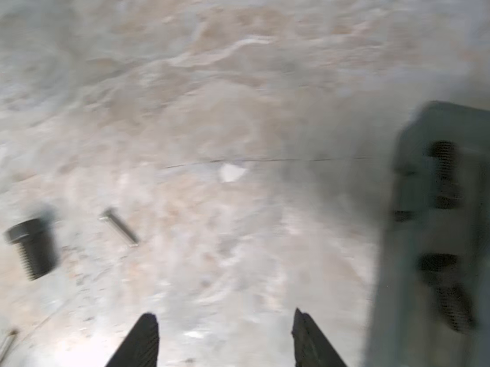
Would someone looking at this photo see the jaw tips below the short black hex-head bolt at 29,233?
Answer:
yes
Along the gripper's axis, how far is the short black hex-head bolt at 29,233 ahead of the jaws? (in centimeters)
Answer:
12.4 centimeters
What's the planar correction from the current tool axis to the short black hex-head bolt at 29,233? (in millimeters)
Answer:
left by 149 millimeters, down by 65 millimeters
